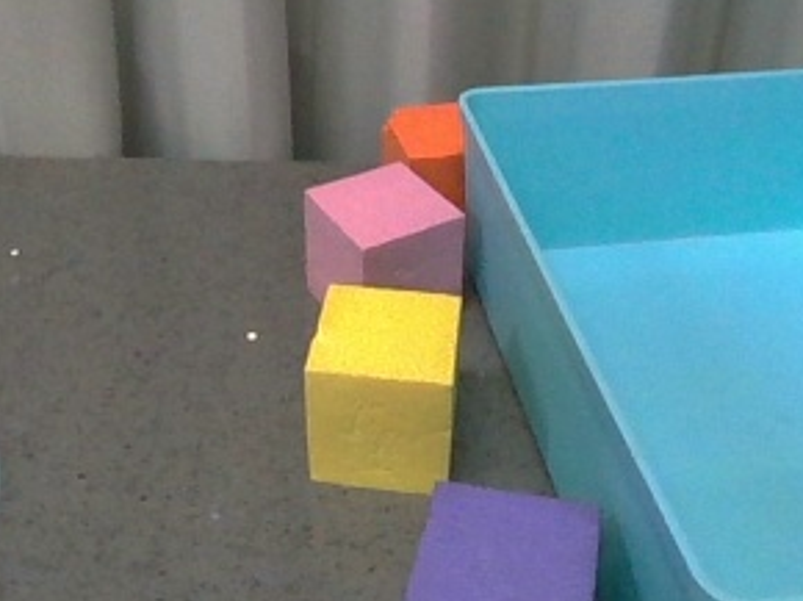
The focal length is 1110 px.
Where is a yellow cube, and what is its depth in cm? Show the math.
Pixel: (383, 342)
Edge pixels: (371, 485), (389, 290)
Apparent size = sqrt((389 - 371)^2 + (485 - 290)^2) = 196 px
Physical size: about 8.2 cm
Distance from the camera = focal length * physical size / apparent size = 1110 * 8.2 / 196 = 46.4 cm
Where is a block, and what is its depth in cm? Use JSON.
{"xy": [502, 591], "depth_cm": 34.8}
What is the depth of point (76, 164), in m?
0.712
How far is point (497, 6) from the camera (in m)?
0.729
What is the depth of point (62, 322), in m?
0.570
